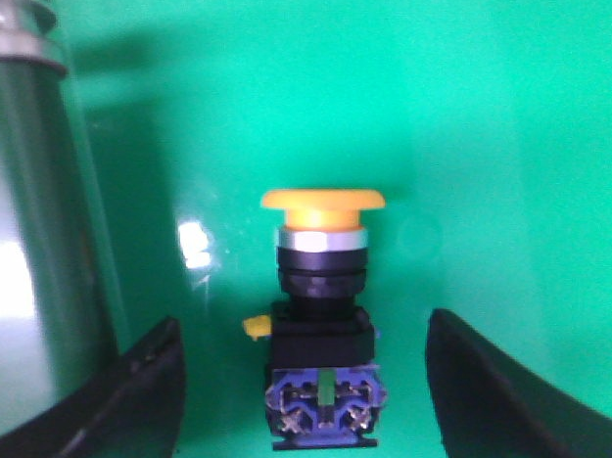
From where the picture was taken, pixel (216, 147) is about 164 mm away.
The range from the camera to pixel (564, 94) is 180 mm.
The distance separating pixel (141, 98) and pixel (36, 204) is roughly 66 mm.
Pixel (472, 64) lies at a distance from pixel (61, 366) of about 161 mm.
The z-distance from the camera to pixel (61, 366) is 108 mm.
Between pixel (141, 98) and pixel (36, 204), the lens is nearest to pixel (36, 204).
The image puts pixel (494, 234) at a depth of 178 mm.
The z-distance from the camera to pixel (472, 64) is 176 mm.
